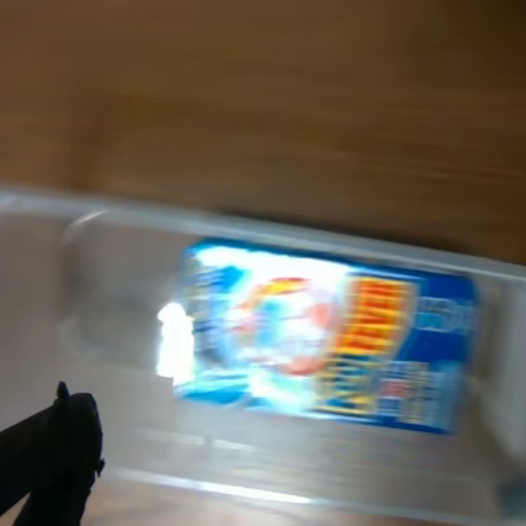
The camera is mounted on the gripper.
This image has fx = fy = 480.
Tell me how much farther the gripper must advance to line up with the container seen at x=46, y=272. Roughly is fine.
~8 inches
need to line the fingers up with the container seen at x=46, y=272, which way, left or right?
left
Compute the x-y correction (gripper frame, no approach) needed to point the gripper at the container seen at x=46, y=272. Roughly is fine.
left by 8 inches, down by 3 inches
